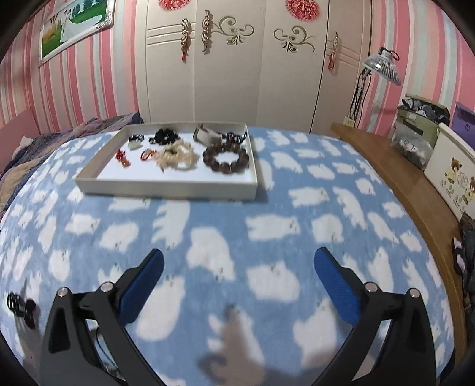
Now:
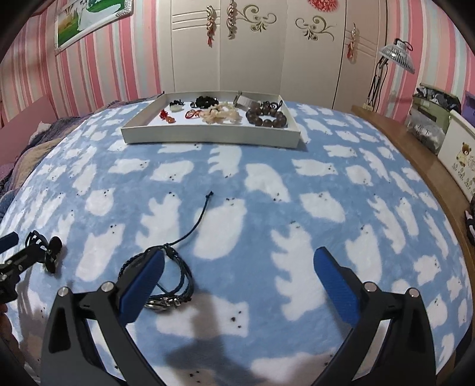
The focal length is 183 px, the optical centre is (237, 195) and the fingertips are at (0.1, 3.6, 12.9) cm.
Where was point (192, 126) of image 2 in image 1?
[137, 182]
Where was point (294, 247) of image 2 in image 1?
[233, 334]
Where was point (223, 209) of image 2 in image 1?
[162, 289]
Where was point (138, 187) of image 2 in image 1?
[89, 254]
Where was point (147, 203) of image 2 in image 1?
[97, 274]
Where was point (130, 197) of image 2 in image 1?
[83, 265]
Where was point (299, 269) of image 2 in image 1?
[237, 354]
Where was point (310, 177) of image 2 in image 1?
[264, 242]
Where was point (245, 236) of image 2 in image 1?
[182, 321]
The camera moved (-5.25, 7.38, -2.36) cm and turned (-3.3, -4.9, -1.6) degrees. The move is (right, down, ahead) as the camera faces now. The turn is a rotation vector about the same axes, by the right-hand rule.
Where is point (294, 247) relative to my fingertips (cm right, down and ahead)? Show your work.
In image 1: (233, 334)
Lens distortion: too large to triangulate
Depth by eye ≈ 17.0 cm
Right of the camera ≈ 5.6 cm
Down from the camera ≈ 5.2 cm
Offset = (right, down, depth) − fingertips = (5.6, 5.2, 17.0) − (0.1, 3.6, 12.9) = (5.5, 1.6, 4.1) cm
Would the fingertips close on that exact spot? no
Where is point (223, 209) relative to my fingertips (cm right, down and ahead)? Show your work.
In image 1: (162, 289)
Lens distortion: too large to triangulate
Depth by eye ≈ 20.1 cm
Right of the camera = (x − centre x) × depth ÷ focal length = (223 − 237) × 20.1 ÷ 183 = -1.5 cm
Down from the camera = (y − centre y) × depth ÷ focal length = (209 − 195) × 20.1 ÷ 183 = 1.5 cm
Offset = (right, down, depth) − fingertips = (-1.5, 1.5, 20.1) − (0.1, 3.6, 12.9) = (-1.6, -2.1, 7.2) cm
Would the fingertips close on that exact spot? no
